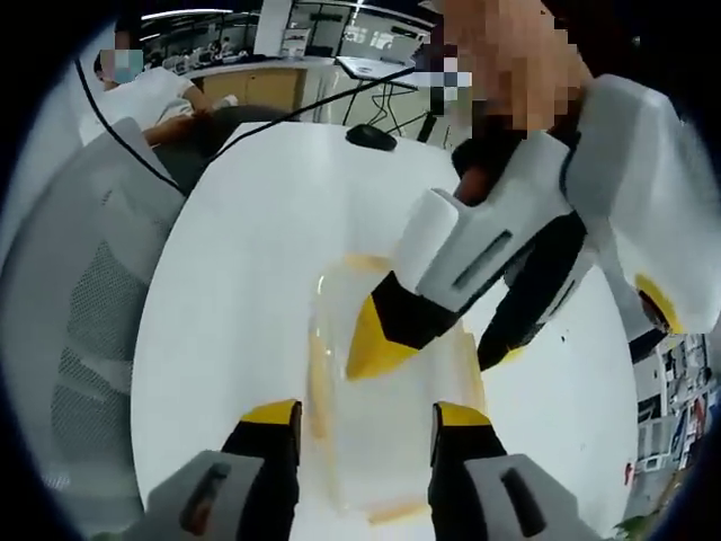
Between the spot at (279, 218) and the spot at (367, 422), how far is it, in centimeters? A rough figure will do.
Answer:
24 cm
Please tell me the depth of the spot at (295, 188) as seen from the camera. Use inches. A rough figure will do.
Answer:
12 in
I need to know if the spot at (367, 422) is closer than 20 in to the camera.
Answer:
Yes
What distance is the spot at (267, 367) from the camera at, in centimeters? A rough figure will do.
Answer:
19 cm
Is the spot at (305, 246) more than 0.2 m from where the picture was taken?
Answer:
Yes
